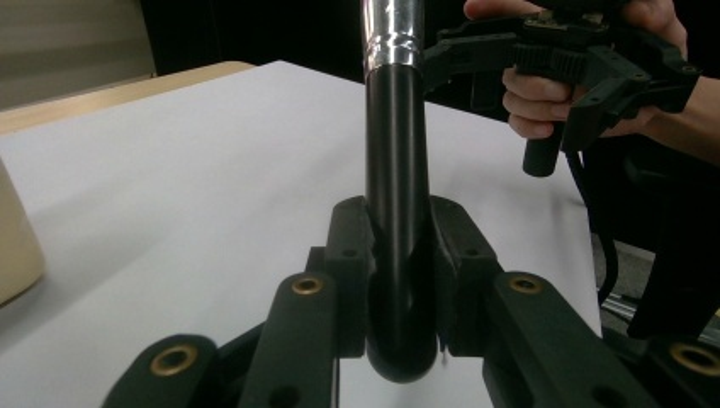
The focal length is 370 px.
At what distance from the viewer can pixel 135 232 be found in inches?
9.89

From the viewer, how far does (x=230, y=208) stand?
287mm

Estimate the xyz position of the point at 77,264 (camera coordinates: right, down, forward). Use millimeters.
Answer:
(-172, 36, 222)

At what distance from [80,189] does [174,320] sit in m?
0.16

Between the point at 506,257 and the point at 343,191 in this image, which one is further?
the point at 343,191

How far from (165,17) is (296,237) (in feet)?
4.09

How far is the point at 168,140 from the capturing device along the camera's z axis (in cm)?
36.0

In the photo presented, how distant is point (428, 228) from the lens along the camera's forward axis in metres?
0.08

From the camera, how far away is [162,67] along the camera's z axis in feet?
4.10

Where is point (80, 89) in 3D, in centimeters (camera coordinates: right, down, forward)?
(-108.0, -44.3, 140.8)

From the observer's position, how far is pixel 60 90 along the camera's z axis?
1344 millimetres

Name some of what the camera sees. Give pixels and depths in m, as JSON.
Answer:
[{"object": "handle", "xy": [396, 170], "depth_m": 0.083}]

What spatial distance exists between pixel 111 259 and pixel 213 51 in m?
1.35

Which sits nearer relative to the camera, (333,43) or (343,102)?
(343,102)

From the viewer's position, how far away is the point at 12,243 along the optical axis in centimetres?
18.1

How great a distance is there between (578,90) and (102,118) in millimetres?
432

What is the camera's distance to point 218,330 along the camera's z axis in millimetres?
199

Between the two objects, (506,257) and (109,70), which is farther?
(109,70)
